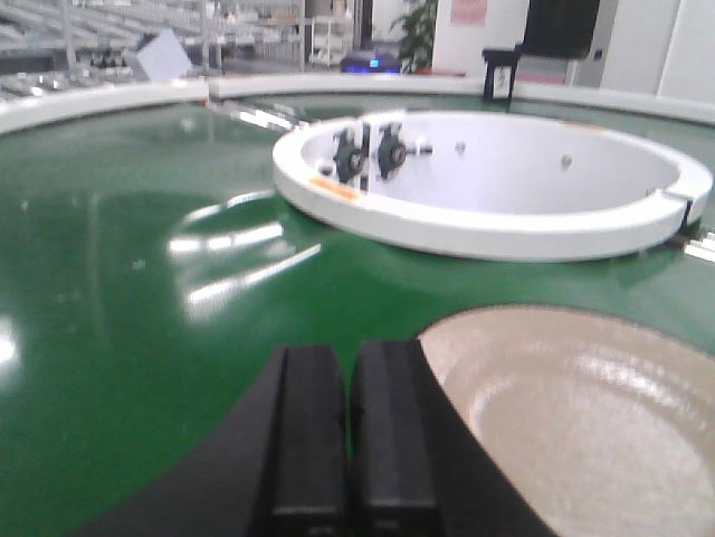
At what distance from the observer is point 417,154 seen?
1.034 meters

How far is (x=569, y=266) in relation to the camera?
0.540 metres

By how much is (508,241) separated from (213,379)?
1.032ft

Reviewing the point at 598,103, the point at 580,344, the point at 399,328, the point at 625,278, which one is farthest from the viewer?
the point at 598,103

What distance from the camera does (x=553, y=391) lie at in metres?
0.330

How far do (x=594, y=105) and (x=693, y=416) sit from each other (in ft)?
4.177

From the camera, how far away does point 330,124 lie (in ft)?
3.019

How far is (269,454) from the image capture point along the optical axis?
83 mm

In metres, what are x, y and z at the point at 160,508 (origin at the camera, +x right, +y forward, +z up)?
(-0.022, 0.068, -0.032)

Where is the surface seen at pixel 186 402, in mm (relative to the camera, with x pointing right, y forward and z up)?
(-97, 343, -97)

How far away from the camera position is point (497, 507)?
0.071 meters

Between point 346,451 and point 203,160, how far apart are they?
2.584 feet

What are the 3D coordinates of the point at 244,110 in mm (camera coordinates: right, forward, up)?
(-210, 1168, 285)

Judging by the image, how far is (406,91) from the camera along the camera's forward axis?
4.846 ft

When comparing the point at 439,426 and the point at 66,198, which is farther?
the point at 66,198

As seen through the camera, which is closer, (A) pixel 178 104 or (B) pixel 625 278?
(B) pixel 625 278

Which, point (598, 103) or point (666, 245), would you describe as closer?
point (666, 245)

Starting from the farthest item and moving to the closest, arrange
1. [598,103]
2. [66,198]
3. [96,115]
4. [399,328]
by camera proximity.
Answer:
[598,103] > [96,115] > [66,198] > [399,328]

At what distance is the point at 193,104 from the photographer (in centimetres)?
119.8

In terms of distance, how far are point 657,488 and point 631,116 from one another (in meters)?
1.271

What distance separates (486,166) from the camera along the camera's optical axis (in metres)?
1.061

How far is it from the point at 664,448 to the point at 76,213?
23.09 inches

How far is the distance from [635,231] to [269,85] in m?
0.997
